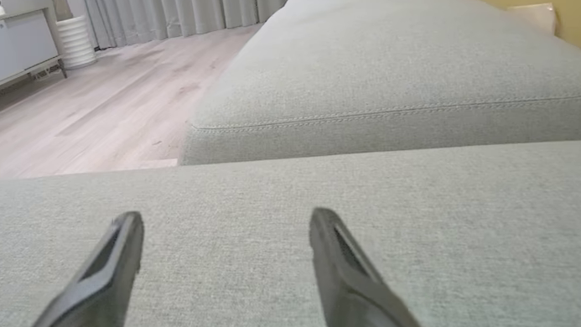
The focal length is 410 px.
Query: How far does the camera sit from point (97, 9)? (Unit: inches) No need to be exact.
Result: 146 inches
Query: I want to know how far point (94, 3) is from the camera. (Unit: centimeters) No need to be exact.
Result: 367 centimeters
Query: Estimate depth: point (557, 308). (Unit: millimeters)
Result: 169 millimeters
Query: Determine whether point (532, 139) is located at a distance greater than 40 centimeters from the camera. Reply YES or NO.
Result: YES
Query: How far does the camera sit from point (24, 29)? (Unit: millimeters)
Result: 2460 millimeters
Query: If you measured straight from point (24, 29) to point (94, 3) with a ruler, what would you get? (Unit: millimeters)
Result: 1366 millimeters
